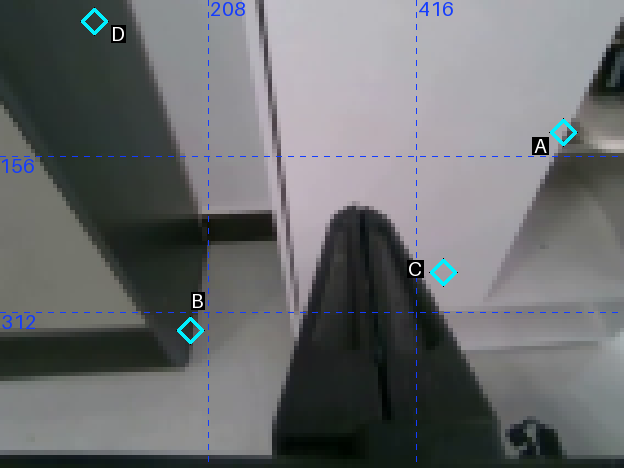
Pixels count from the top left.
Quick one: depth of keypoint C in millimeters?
Estimated at 522 millimetres.
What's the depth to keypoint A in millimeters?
That's 372 millimetres.
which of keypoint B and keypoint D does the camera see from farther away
Keypoint B is farther.
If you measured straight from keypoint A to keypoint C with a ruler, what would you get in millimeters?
Straight line: 213 millimetres.
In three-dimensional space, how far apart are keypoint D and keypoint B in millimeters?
That's roughly 472 millimetres.
